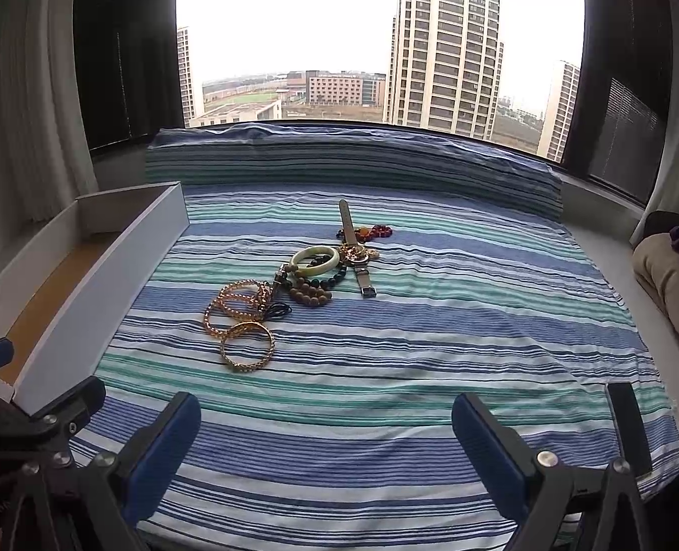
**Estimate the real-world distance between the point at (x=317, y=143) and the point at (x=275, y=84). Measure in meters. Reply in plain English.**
The distance from the point at (x=317, y=143) to the point at (x=275, y=84) is 0.284 meters.

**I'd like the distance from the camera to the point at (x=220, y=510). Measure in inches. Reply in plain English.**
The range from the camera to the point at (x=220, y=510) is 7.7 inches.

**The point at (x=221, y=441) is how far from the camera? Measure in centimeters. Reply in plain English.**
The point at (x=221, y=441) is at a depth of 25.0 centimeters.

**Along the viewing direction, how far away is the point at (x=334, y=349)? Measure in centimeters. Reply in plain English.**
The point at (x=334, y=349) has a depth from the camera of 35.1 centimeters.

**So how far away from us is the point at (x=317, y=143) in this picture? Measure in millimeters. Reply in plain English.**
The estimated depth of the point at (x=317, y=143) from the camera is 693 millimeters.

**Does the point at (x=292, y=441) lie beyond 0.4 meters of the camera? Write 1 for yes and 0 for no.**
0

